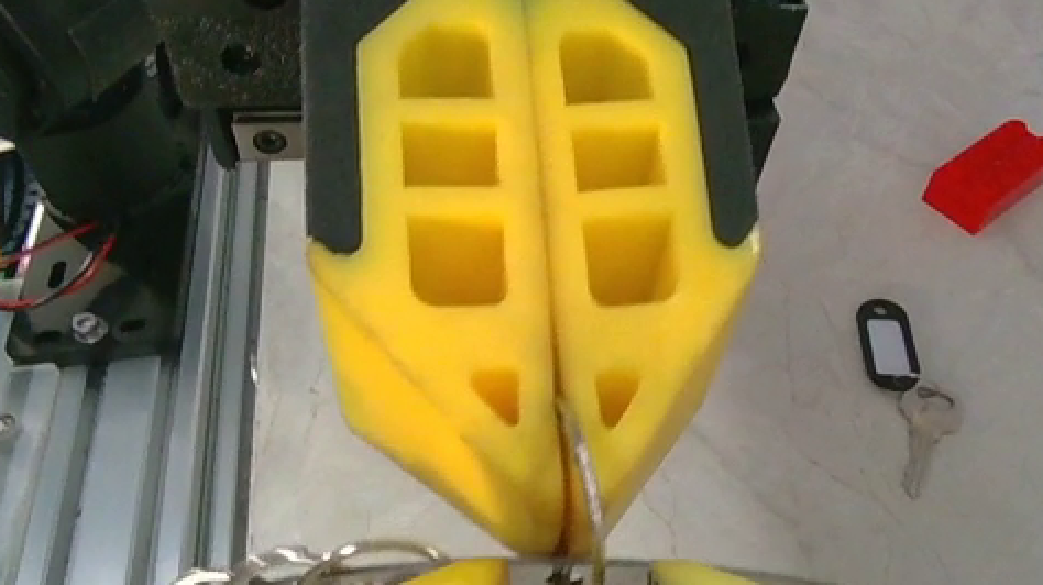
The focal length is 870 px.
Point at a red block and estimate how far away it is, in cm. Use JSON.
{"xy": [1011, 161], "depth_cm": 41.7}
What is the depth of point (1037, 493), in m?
0.329
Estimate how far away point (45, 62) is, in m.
0.312
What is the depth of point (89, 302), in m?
0.372
